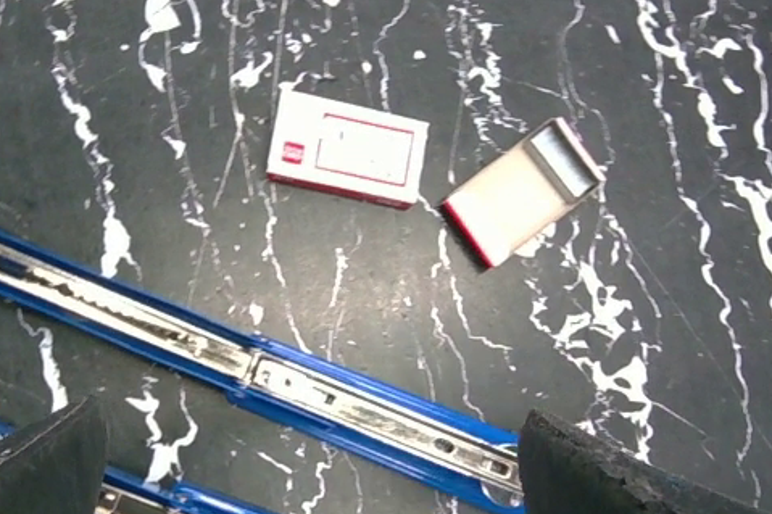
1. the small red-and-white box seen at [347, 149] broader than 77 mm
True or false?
False.
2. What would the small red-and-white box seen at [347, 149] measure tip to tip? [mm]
It comes to about 69 mm.
